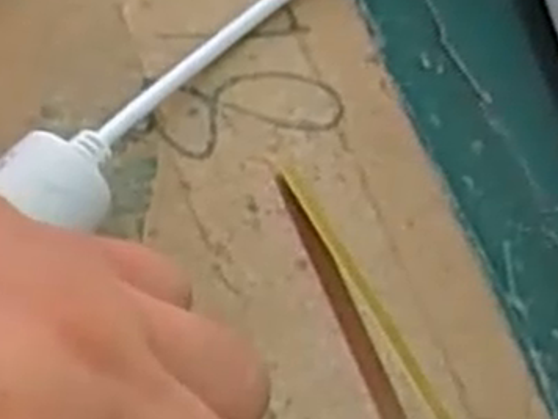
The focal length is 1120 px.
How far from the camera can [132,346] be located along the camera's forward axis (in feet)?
0.657

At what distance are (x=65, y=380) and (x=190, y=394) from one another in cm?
3.1

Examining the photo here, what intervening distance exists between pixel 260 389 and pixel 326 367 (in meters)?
0.046

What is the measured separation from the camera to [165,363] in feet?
0.680

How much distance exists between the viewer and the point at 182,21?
1.050ft

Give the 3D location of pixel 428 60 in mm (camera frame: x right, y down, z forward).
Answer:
(42, -42, 328)

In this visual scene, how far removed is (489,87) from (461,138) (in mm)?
19

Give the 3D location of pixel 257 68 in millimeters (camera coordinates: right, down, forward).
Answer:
(-6, -39, 315)

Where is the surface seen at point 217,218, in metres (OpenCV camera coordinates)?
(-0.016, 0.002, 0.292)

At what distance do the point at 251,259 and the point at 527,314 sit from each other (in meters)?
0.072

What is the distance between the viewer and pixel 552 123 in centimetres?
32.5

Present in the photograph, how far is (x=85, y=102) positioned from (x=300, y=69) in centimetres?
6.0

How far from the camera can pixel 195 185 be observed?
296 millimetres

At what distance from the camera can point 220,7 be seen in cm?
32.4

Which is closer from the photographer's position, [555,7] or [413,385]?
[413,385]

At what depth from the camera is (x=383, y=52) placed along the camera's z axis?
0.328 metres

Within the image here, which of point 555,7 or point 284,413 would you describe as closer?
point 284,413

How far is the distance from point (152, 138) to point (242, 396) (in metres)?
0.097

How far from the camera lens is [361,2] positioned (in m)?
0.333

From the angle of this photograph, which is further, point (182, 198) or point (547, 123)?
point (547, 123)

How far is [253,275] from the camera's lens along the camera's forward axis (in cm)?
28.6
